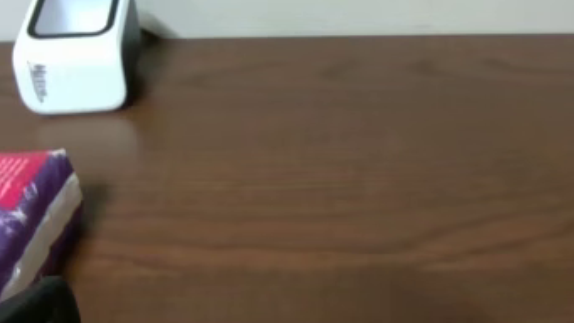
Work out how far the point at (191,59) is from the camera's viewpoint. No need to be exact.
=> about 571 mm
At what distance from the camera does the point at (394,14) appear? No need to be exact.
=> about 584 mm
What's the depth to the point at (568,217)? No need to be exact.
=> about 338 mm
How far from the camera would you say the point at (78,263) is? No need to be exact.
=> about 346 mm
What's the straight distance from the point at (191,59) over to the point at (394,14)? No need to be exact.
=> about 224 mm
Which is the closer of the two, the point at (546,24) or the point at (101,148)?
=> the point at (101,148)
